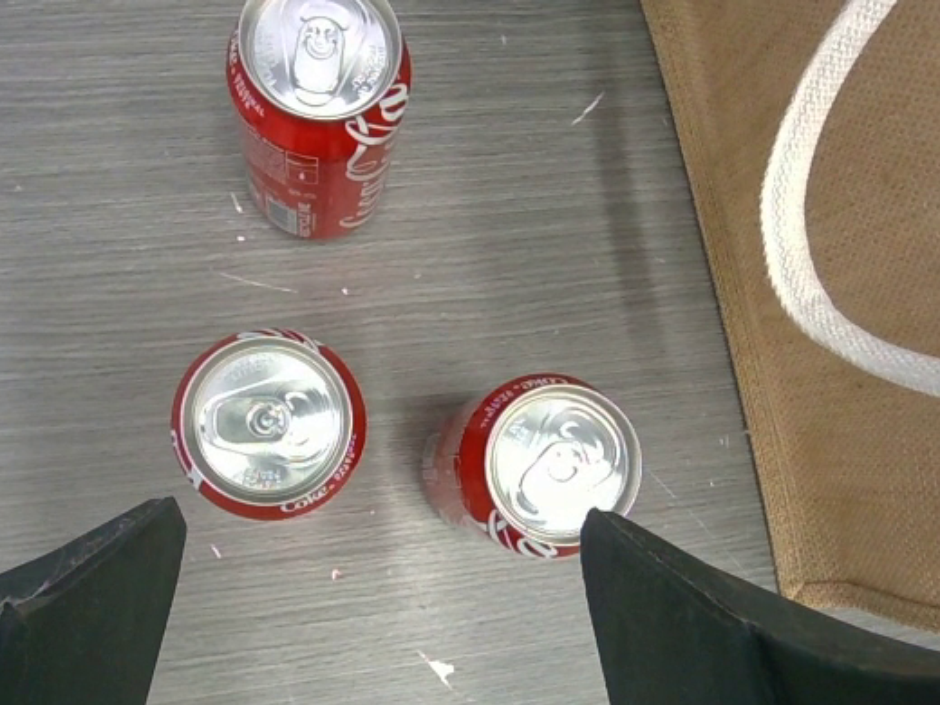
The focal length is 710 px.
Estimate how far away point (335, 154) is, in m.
0.25
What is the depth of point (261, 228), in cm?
34.1
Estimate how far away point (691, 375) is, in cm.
36.2
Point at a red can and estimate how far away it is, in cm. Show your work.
Pixel: (315, 67)
Endpoints: (239, 120), (400, 120)
Size in the image = 400 - 239 = 161 px
Physical size: about 5.6 cm
Depth = focal length * physical size / size in the image = 710 * 5.6 / 161 = 24.7 cm
